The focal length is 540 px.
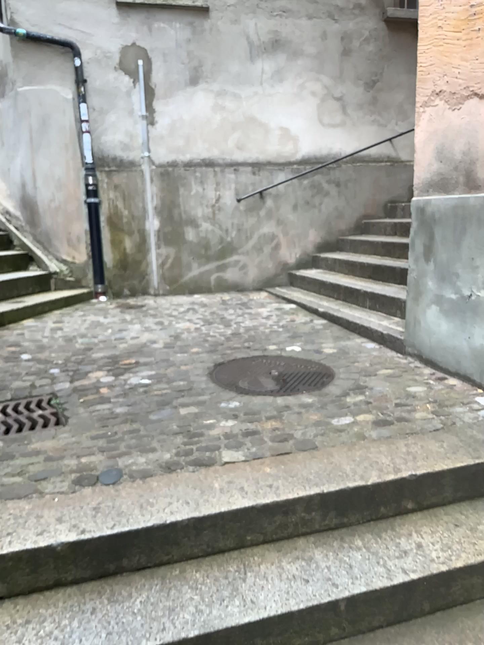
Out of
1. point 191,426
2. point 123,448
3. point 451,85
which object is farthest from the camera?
point 451,85

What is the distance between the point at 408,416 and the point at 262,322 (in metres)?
1.99

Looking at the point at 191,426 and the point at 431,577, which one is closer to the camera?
the point at 431,577

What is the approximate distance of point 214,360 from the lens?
3.43 m

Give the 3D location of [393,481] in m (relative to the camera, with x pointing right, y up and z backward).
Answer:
(0.54, -0.59, -1.94)

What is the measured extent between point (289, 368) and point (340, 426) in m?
0.87

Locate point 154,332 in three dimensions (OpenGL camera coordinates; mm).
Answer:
(-660, -130, -4109)

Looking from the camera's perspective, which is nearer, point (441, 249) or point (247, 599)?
point (247, 599)

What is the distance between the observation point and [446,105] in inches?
112

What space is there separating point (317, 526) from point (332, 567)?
0.55ft

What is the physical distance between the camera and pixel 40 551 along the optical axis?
160cm

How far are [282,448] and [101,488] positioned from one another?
723 millimetres

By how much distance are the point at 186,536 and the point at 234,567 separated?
0.18 metres

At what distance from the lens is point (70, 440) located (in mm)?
2295

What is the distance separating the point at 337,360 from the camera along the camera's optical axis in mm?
3350

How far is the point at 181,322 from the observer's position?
4398mm

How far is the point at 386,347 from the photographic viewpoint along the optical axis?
3.56m

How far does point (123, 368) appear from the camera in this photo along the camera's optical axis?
131 inches

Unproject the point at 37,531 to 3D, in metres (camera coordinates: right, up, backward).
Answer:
(-0.62, -0.66, -1.66)

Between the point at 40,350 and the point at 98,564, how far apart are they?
2320 millimetres

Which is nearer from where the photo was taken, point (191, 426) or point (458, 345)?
point (191, 426)

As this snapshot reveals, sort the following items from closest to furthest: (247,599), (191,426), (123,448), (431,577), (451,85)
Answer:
(247,599) → (431,577) → (123,448) → (191,426) → (451,85)

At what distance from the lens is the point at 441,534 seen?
6.16ft
